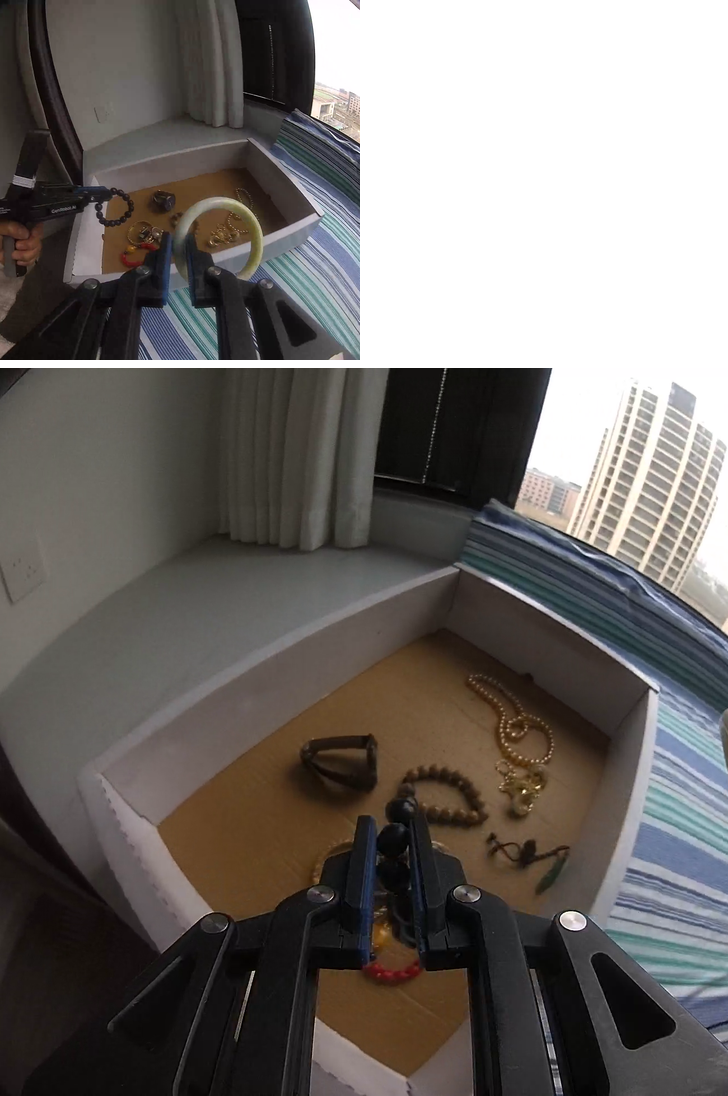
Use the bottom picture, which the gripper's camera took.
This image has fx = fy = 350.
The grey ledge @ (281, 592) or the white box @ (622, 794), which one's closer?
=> the white box
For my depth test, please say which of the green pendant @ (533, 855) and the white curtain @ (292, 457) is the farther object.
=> the white curtain
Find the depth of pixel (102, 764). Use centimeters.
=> 18 cm
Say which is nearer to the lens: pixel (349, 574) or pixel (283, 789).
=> pixel (283, 789)
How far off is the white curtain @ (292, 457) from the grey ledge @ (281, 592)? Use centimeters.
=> 29 cm
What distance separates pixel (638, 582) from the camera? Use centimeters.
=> 48 cm
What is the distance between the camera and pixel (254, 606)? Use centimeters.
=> 49 cm
